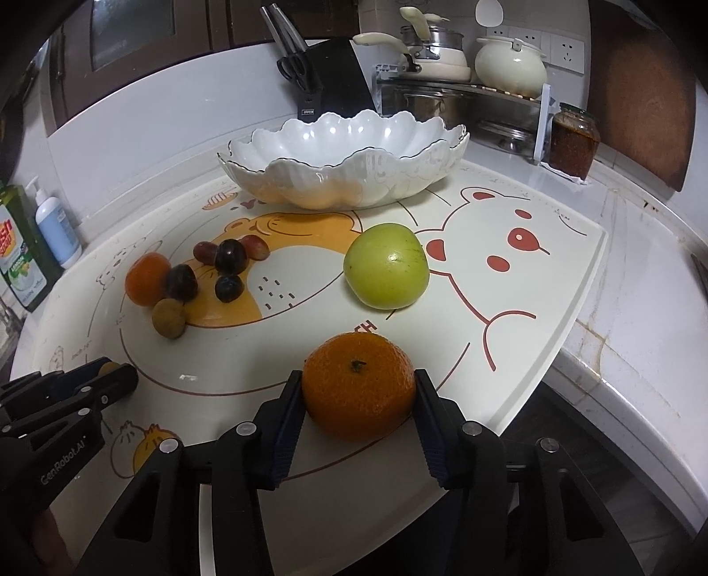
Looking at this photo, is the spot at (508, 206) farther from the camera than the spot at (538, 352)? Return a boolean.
true
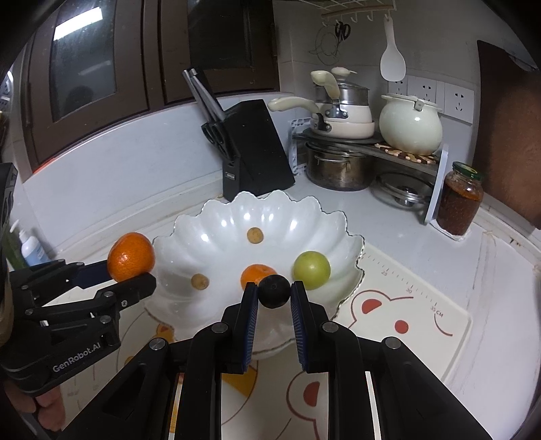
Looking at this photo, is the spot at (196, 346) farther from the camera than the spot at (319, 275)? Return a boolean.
false
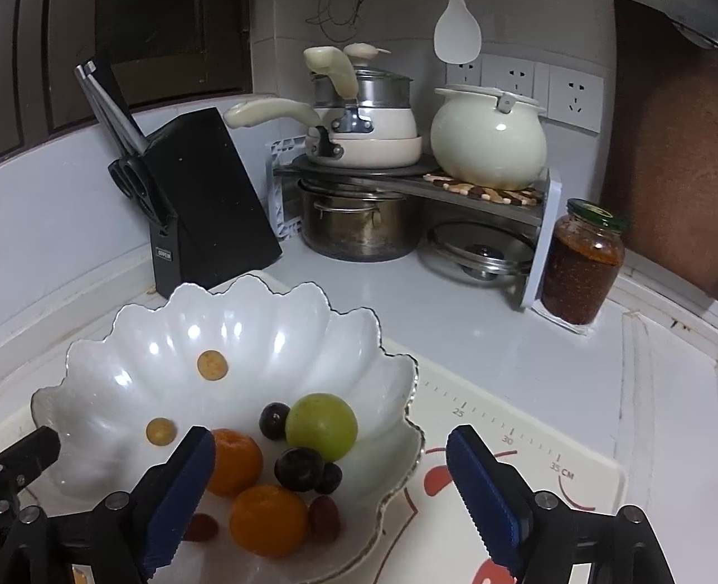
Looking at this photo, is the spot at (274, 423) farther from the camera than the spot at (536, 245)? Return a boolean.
false
